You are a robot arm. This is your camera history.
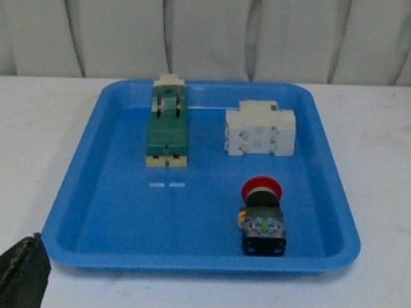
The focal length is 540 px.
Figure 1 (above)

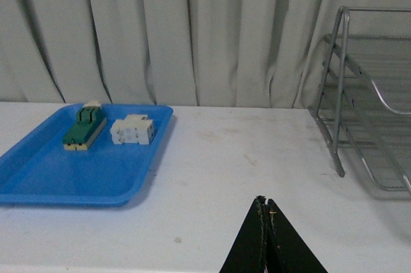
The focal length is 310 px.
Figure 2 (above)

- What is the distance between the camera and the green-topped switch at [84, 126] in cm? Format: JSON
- {"estimate_cm": 61.7}
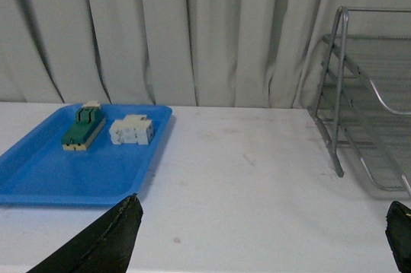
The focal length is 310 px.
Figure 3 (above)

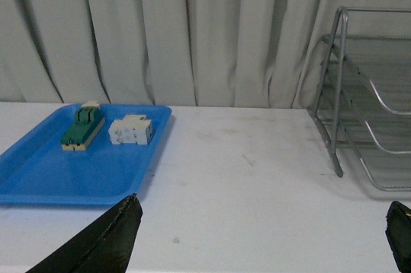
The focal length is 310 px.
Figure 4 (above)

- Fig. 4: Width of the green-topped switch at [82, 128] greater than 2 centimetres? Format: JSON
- {"estimate": true}
